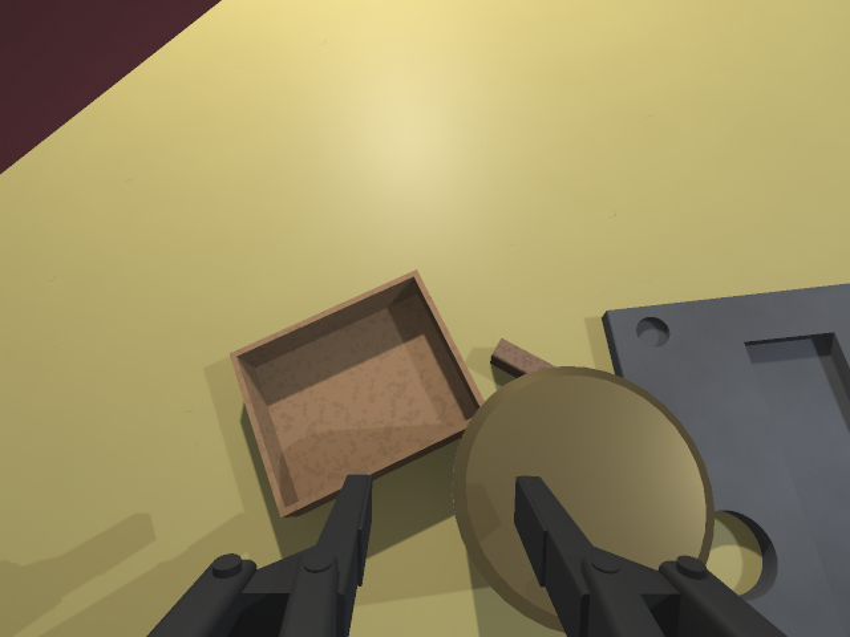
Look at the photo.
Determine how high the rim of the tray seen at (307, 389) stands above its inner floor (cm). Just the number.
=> 2.3
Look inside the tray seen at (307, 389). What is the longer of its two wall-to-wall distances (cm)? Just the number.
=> 10.2
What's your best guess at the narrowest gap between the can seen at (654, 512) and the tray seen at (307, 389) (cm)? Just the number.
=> 0.3
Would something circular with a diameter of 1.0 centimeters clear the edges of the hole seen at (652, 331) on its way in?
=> yes
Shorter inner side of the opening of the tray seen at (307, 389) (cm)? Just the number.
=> 8.1
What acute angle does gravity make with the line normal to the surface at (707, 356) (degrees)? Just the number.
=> 0
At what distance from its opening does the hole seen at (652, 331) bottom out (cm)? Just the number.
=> 0.5
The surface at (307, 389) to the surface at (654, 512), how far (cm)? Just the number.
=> 18.4
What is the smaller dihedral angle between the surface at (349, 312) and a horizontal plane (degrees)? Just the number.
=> 89
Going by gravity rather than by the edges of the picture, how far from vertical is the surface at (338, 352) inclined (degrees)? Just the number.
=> 90
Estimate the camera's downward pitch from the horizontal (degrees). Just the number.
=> 68
